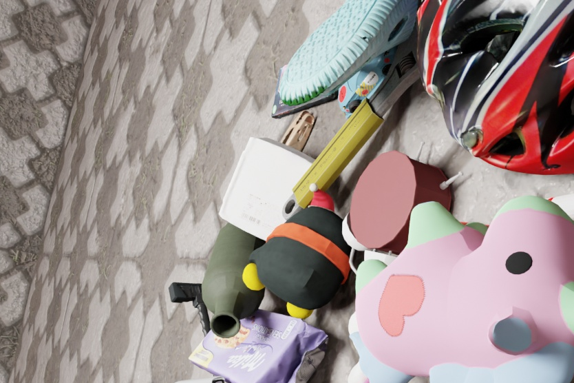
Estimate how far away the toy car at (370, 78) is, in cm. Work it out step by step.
Edges: (338, 104), (395, 53)
True size ≈ 8.5 cm
Size in pixels = √((395 − 338)² + (104 − 53)²) = 76 px
Focal length ≈ 630 px
Depth = focal length × true size / size in pixels = 630 × 8.5 / 76 = 70.5 cm
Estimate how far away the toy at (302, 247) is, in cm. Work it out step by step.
Edges: (331, 197), (246, 287)
True size ≈ 13.0 cm
Size in pixels = √((331 − 246)² + (287 − 197)²) = 124 px
Depth = focal length × true size / size in pixels = 630 × 13.0 / 124 = 66.0 cm
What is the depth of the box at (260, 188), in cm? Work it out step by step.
Edges: (284, 144), (247, 233)
True size ≈ 11.8 cm
Size in pixels = √((284 − 247)² + (233 − 144)²) = 96 px
Depth = focal length × true size / size in pixels = 630 × 11.8 / 96 = 77.4 cm
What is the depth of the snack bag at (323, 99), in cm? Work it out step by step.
Edges: (275, 93), (338, 93)
True size ≈ 8.3 cm
Size in pixels = 338 − 275 = 63 px
Depth = focal length × true size / size in pixels = 630 × 8.3 / 63 = 83.0 cm
